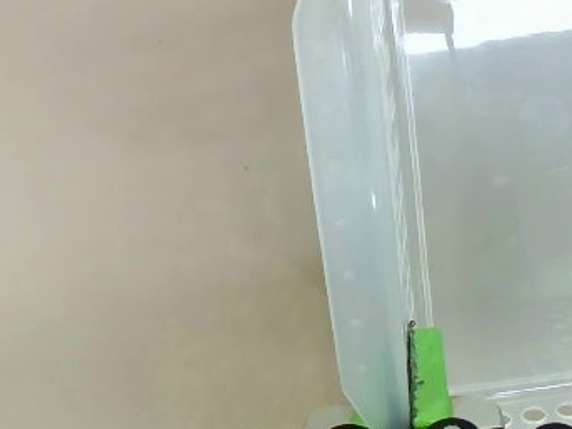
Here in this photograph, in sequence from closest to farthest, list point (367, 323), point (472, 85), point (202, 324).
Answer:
point (367, 323) < point (472, 85) < point (202, 324)

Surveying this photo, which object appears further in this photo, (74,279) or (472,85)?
(74,279)

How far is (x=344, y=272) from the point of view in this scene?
0.105 meters

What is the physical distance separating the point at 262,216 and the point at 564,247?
0.105 m

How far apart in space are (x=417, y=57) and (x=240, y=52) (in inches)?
2.30

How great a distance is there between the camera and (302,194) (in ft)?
0.673

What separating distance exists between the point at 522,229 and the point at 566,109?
0.140 ft

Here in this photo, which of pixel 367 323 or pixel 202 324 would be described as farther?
pixel 202 324

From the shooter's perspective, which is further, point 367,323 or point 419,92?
point 419,92

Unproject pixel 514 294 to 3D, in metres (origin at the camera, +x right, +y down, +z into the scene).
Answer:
(0.078, 0.028, 0.197)

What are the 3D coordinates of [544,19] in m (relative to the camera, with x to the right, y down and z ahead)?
(0.080, -0.061, 0.170)

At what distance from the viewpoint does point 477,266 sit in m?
0.197

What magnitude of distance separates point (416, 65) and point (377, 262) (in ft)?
0.318

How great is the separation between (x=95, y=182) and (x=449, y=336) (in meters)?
0.141

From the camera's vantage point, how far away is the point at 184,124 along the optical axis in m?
0.208

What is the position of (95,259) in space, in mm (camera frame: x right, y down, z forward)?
(-75, 18, 231)

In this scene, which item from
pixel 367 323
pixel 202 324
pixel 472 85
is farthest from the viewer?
pixel 202 324

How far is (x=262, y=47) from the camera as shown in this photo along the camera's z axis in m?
0.194

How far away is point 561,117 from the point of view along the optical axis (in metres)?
0.178

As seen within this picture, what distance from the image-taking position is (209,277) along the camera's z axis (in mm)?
222

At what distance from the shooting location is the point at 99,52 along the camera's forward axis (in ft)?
0.681

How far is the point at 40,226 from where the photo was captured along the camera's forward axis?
233mm

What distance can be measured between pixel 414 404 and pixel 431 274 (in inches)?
3.57
